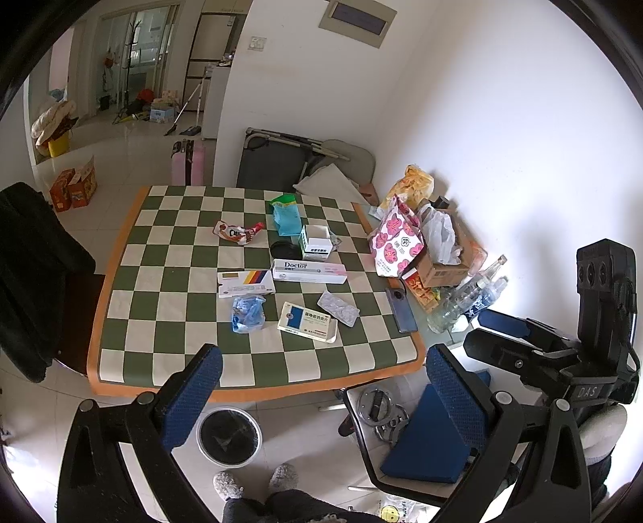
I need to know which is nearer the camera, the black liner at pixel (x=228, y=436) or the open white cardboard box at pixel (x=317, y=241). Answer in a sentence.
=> In the depth comparison of the black liner at pixel (x=228, y=436) and the open white cardboard box at pixel (x=317, y=241), the closer one is the open white cardboard box.
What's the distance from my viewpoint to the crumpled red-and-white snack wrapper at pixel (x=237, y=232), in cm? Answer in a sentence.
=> The distance from the camera to the crumpled red-and-white snack wrapper at pixel (x=237, y=232) is 68.9 cm.
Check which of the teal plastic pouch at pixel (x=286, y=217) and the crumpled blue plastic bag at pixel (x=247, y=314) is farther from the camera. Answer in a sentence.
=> Between the teal plastic pouch at pixel (x=286, y=217) and the crumpled blue plastic bag at pixel (x=247, y=314), the greater distance from the camera belongs to the teal plastic pouch.
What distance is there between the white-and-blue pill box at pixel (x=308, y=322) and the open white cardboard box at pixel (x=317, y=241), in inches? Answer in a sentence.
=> The white-and-blue pill box at pixel (x=308, y=322) and the open white cardboard box at pixel (x=317, y=241) are 9.2 in apart.
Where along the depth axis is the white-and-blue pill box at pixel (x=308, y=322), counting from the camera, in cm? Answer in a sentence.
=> Relative to the camera, the white-and-blue pill box at pixel (x=308, y=322) sits at a depth of 59.1 cm.
